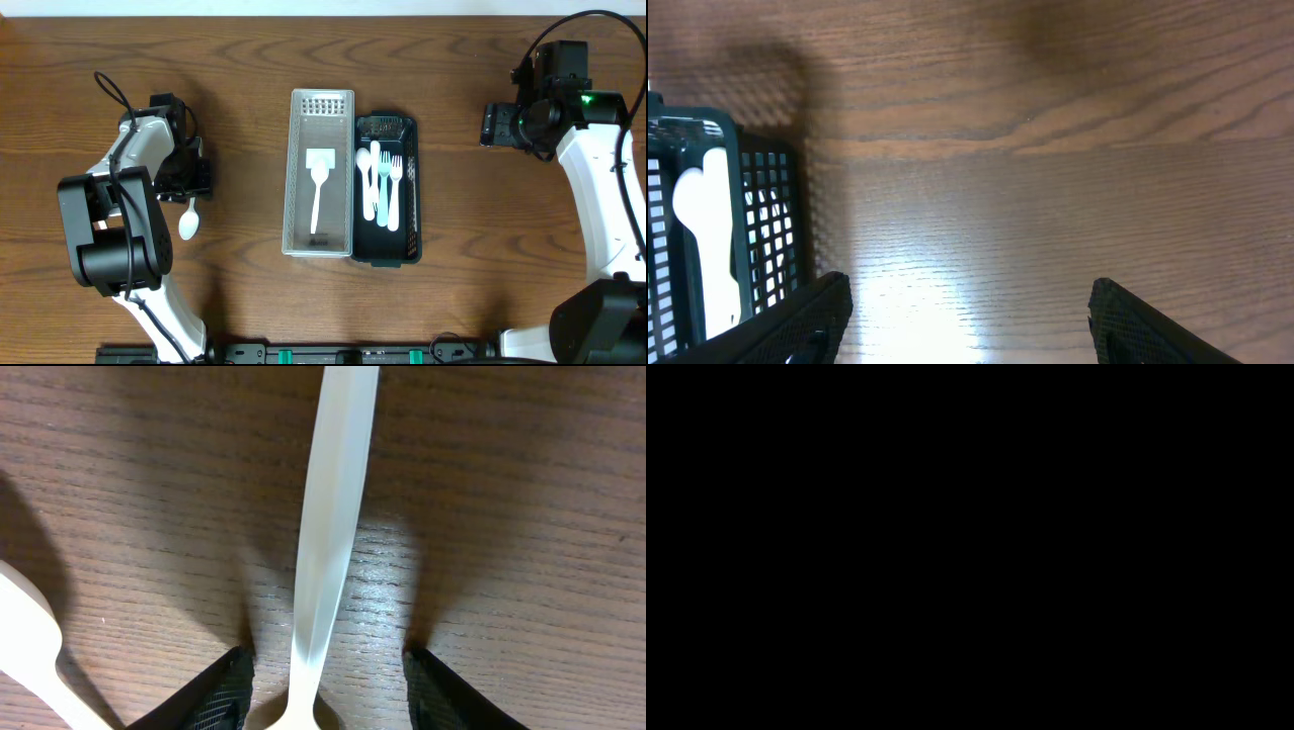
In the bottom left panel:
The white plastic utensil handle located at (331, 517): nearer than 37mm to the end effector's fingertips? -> no
